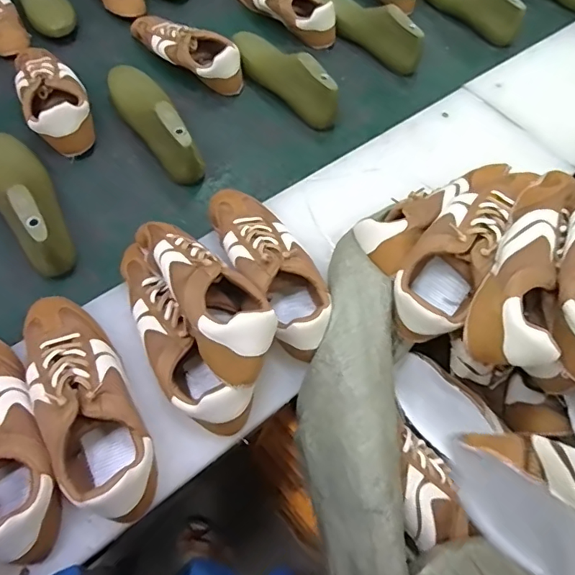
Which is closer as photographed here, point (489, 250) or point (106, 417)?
point (106, 417)

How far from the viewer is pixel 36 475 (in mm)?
458

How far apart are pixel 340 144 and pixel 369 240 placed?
0.990 feet

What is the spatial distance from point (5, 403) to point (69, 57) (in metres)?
0.657

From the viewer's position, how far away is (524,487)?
0.427 m

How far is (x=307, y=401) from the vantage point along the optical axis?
583 millimetres

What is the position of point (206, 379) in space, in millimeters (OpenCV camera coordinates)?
(-96, 107, 581)

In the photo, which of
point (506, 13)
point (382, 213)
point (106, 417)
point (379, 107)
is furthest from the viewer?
point (506, 13)

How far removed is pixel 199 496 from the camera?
1.289 meters

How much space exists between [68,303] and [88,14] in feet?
2.157

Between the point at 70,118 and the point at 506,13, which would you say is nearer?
the point at 70,118

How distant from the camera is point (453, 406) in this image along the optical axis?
0.661m

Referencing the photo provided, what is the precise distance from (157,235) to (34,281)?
198 millimetres

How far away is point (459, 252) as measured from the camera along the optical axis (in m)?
0.561

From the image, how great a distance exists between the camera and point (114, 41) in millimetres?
900

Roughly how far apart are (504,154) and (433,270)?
34.3 cm

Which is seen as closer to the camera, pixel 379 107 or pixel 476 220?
pixel 476 220

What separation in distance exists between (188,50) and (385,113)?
0.378 meters

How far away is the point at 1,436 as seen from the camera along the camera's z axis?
468 millimetres

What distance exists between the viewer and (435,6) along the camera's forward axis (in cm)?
107.6

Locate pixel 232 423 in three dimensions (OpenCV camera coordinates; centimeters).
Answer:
(-6.0, 14.3, 53.0)

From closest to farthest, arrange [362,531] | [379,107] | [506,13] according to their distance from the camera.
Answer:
[362,531] → [379,107] → [506,13]

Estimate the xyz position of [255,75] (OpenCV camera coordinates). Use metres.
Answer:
(-0.059, -0.389, 0.861)
